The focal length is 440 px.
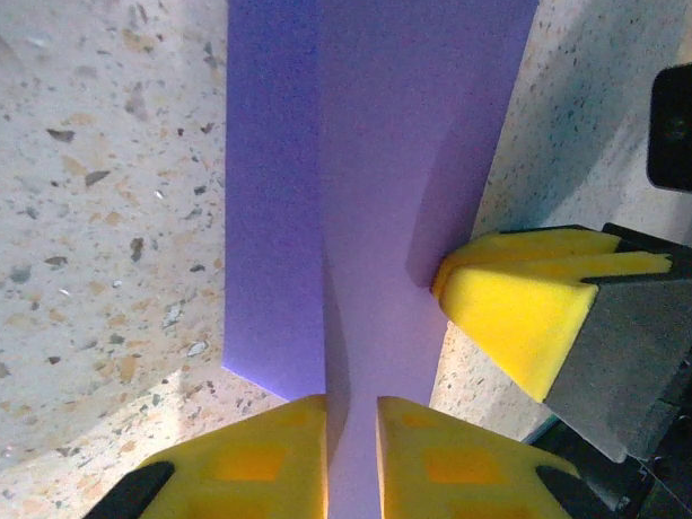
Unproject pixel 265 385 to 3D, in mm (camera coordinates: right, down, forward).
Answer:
(-18, 28, 98)

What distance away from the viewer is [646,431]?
0.405 feet

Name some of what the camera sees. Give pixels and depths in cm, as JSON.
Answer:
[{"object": "bench", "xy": [98, 157], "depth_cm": 6.7}]

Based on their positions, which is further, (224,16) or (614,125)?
(614,125)

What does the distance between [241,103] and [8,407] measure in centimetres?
6.5

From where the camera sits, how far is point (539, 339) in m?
0.115

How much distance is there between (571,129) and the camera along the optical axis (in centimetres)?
18.0

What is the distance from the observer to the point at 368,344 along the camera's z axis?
4.82 inches

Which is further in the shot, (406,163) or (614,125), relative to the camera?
(614,125)

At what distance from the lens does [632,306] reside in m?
0.110

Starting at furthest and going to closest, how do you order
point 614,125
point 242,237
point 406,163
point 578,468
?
point 578,468 → point 614,125 → point 406,163 → point 242,237

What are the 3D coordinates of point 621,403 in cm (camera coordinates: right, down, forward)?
(7.5, 3.9, 11.8)

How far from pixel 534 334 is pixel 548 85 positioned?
0.301 feet

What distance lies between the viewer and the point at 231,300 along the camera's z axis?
94 millimetres

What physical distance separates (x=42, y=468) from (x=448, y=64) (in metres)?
0.122

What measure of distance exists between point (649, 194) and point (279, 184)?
13.01 inches

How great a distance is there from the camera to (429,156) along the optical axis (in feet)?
0.374

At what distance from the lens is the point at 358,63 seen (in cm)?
8.6
